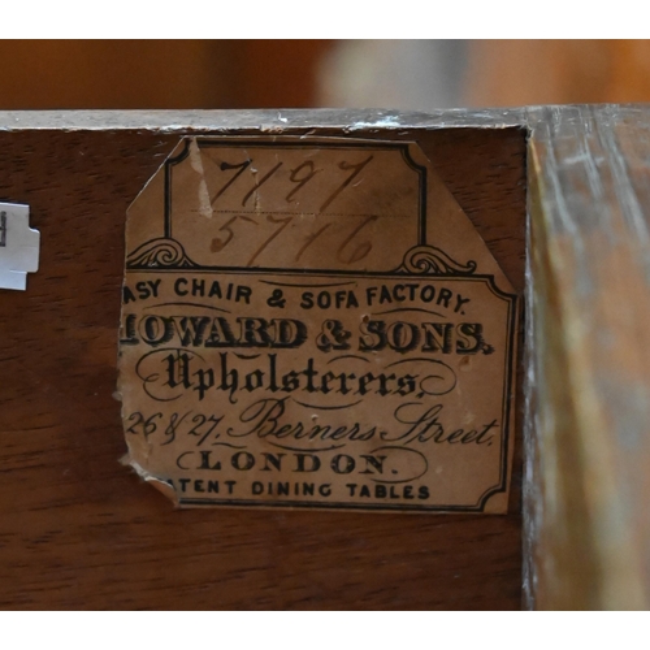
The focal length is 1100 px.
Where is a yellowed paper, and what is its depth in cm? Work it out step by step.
Pixel: (315, 332)
Edges: (131, 211), (510, 460)
Size in the image = √((510 − 131)² + (460 − 211)²) = 453 px
Actual size ≈ 6.8 cm
Depth = focal length × actual size ÷ size in the image = 1100 × 6.8 ÷ 453 = 16.5 cm
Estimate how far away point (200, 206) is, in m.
0.164
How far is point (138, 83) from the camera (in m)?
0.206
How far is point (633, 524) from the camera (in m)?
0.160
